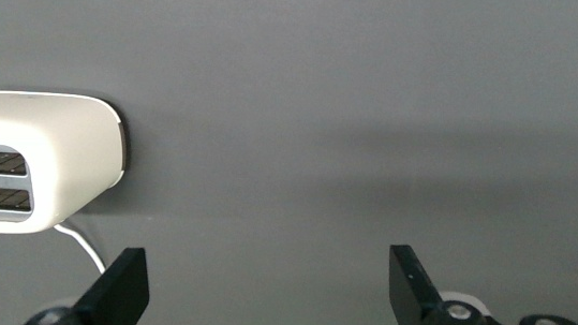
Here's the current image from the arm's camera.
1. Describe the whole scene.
A cream-white toaster sits at the left edge, partly cut off, with its slots visible and a white cord running from it. The rest of the grey surface is bare, with some soft shadows on it. Two black gripper fingers reach in from the bottom edge.
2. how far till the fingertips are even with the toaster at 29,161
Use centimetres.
26.1 cm
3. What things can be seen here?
A white toaster with a white cord, a plain grey surface, and the two black fingers of the gripper.
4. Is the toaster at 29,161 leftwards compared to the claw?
yes
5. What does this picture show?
It shows a robot gripper's view of a mostly empty grey surface with part of a white toaster on the left.
